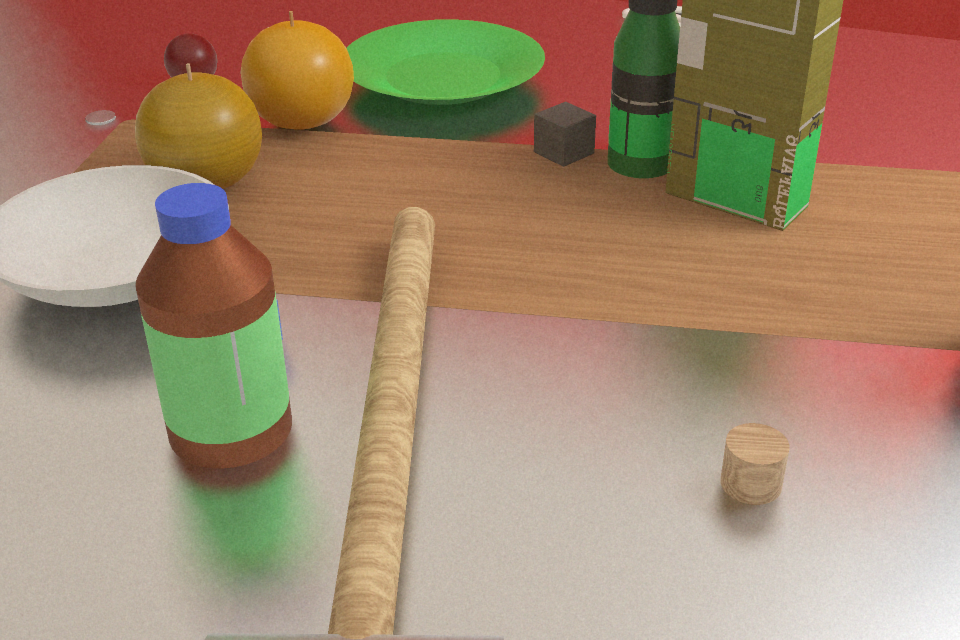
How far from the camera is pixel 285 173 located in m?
0.784

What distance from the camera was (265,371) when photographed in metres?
0.530

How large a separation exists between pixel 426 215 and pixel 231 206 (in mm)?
140

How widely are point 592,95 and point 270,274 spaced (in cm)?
42.9

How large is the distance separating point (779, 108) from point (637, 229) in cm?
11.0

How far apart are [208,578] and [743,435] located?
241 millimetres

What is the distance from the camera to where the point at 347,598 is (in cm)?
44.8

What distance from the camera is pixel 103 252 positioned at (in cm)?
69.6

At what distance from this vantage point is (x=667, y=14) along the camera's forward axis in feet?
2.362

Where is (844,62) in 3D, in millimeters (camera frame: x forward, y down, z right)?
(926, -204, 288)

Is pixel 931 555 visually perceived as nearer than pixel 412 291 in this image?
Yes

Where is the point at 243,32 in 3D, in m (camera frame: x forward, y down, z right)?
(0.994, -0.244, -0.201)

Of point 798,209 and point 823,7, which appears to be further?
point 798,209

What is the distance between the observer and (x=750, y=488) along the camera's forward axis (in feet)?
1.696

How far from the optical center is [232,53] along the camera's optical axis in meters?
0.956

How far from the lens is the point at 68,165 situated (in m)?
0.798

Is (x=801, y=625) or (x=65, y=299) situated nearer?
(x=801, y=625)
